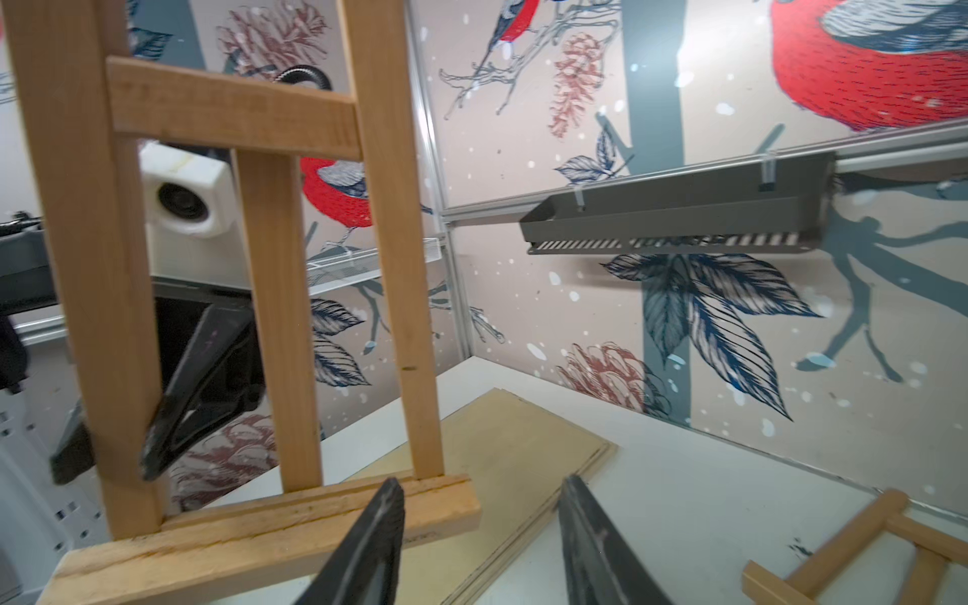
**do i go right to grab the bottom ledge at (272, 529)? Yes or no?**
no

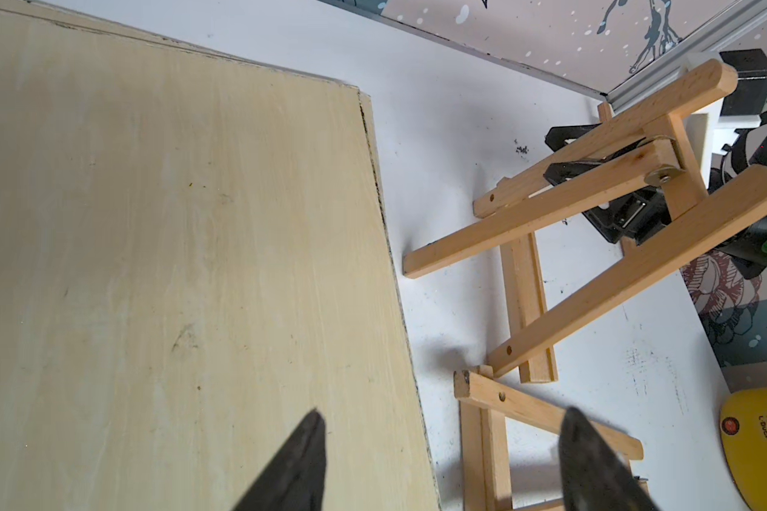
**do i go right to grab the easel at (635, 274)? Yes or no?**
yes

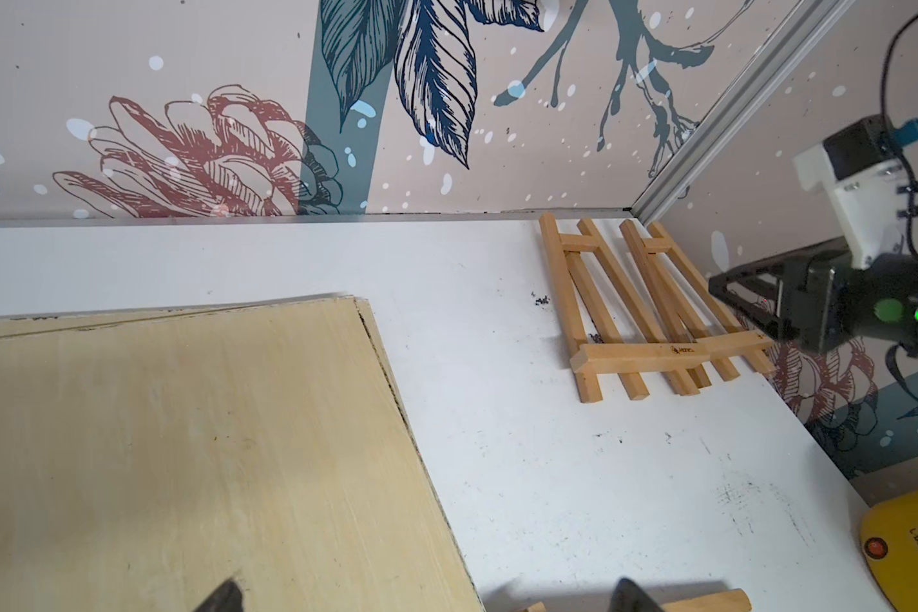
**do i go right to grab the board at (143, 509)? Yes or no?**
no

